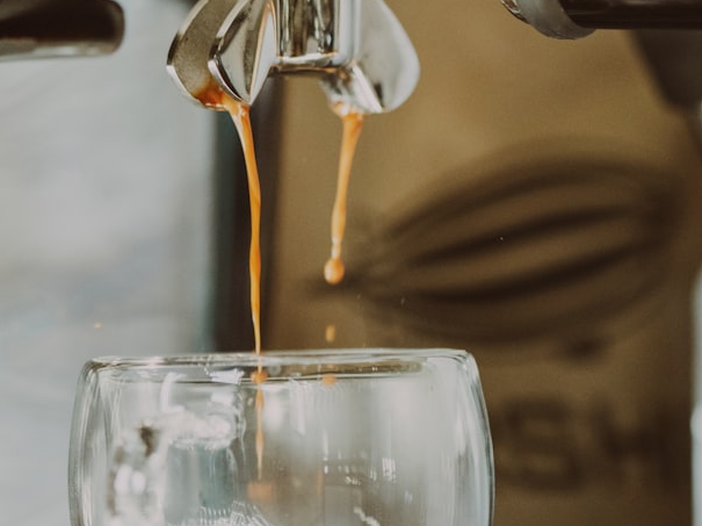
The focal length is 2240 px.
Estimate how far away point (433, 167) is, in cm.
48.9
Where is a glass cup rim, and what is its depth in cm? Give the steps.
Location: (290, 361)
Edges: (85, 368), (475, 361)
Apparent span = √((475 − 85)² + (368 − 361)²) = 390 px
True span ≈ 6.3 cm
Depth = focal length × true span ÷ apparent span = 2240 × 6.3 ÷ 390 = 36.2 cm
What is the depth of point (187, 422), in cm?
35.7
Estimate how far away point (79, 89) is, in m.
0.433
